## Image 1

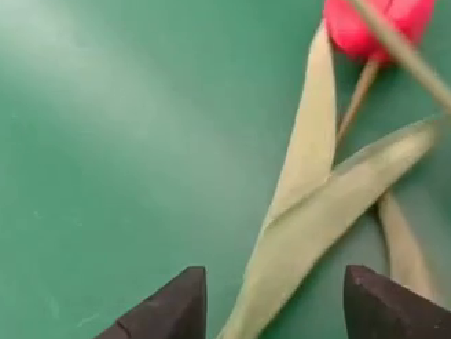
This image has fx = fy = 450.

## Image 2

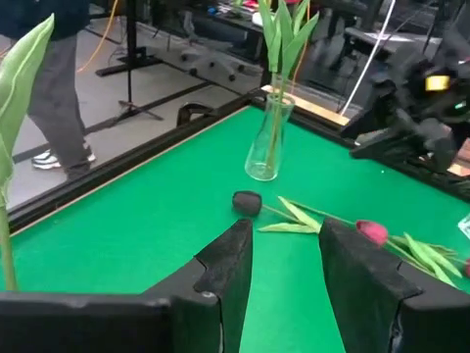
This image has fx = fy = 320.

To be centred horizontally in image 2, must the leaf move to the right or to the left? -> right
